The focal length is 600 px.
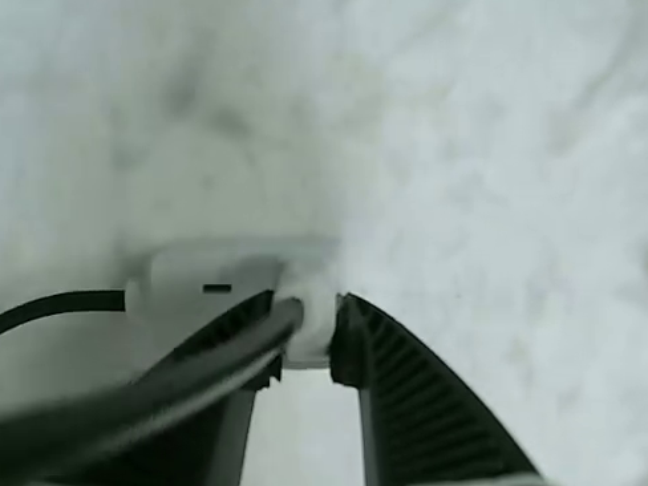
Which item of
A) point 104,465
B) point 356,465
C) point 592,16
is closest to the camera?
point 104,465

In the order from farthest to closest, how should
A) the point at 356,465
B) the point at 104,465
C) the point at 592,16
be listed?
the point at 356,465, the point at 592,16, the point at 104,465

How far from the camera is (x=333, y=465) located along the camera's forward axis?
15.9cm

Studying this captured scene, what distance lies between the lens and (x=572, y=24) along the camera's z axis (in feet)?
0.455

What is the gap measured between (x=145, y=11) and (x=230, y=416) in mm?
98

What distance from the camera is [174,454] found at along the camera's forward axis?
0.293 feet

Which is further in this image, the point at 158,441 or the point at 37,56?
the point at 37,56

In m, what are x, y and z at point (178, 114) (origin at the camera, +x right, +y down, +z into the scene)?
(-0.036, -0.031, 0.148)

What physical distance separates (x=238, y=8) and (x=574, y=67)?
80mm

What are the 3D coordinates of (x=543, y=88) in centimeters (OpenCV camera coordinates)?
(5.2, -3.7, 14.2)

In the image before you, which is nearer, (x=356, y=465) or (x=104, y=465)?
(x=104, y=465)

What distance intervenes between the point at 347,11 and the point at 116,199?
73 mm

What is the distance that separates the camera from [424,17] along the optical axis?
0.141 m

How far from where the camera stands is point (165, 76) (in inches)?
5.76

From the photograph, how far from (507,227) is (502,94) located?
0.106 ft

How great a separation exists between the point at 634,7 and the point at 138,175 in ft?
0.408

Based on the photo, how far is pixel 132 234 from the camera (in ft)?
0.505

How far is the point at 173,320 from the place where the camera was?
0.153m

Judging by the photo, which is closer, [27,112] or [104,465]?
[104,465]

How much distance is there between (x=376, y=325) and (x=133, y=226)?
0.069 m

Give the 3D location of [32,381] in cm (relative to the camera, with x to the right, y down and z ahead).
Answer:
(-7.7, 3.7, 16.1)

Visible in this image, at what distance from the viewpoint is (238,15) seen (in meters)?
0.143

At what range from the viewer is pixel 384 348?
0.387ft
